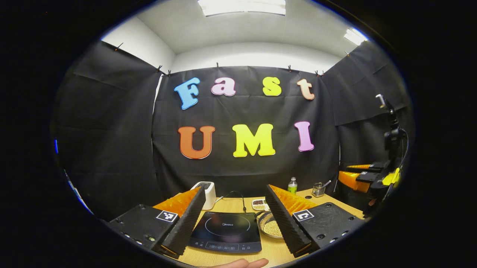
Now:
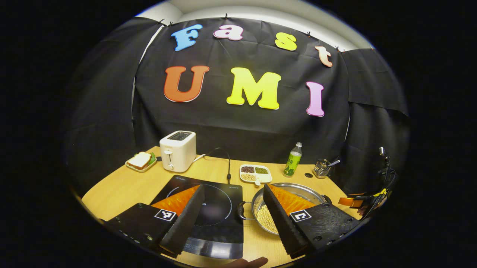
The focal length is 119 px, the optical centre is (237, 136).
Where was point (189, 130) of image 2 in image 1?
[207, 180]
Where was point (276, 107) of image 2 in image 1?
[273, 152]
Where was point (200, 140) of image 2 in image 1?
[217, 187]
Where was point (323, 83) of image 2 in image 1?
[309, 119]
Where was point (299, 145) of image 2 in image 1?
[293, 179]
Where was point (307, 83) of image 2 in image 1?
[295, 124]
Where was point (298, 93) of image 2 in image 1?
[289, 135]
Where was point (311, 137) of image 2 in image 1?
[307, 167]
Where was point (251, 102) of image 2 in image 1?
[252, 153]
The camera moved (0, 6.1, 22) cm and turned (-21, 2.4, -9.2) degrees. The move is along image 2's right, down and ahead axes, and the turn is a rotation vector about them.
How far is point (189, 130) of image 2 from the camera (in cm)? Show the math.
Match in image 1: (207, 180)
Lens distortion: too large to triangulate
Depth: about 75.1 cm
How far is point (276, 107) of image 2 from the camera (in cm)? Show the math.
Match in image 1: (273, 152)
Lens distortion: too large to triangulate
Depth: about 72.9 cm
